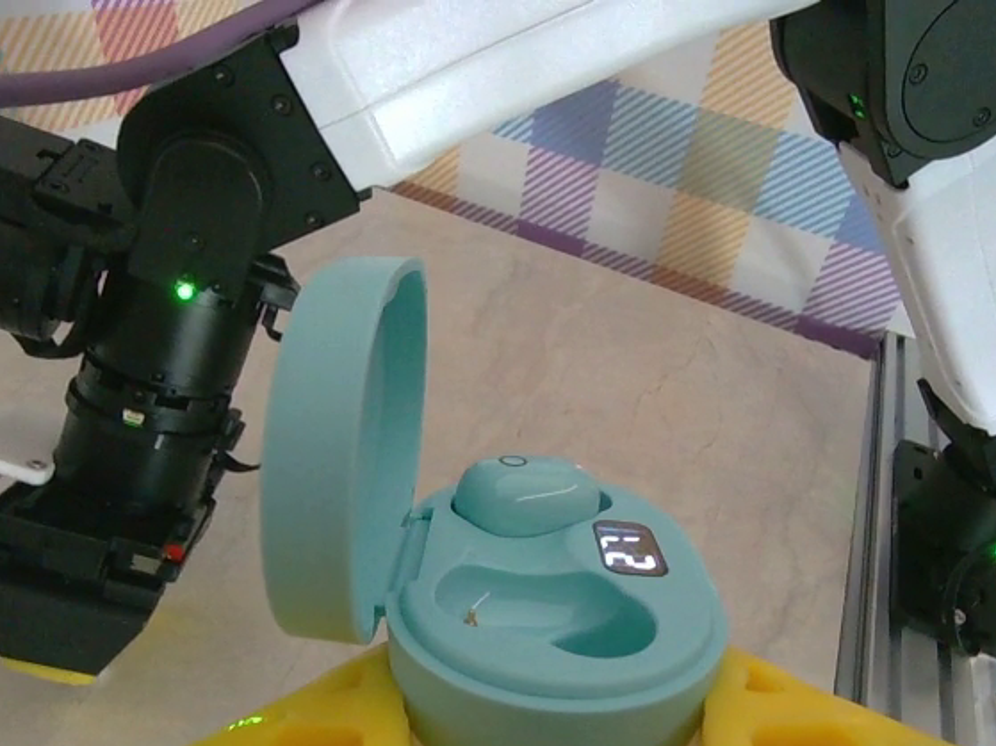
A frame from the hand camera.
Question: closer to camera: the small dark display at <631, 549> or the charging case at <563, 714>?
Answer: The charging case

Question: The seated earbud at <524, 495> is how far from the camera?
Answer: Approximately 9.5 centimetres

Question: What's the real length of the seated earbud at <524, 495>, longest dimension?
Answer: Approximately 2.0 centimetres

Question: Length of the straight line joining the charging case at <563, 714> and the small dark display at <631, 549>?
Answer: Approximately 3.1 centimetres

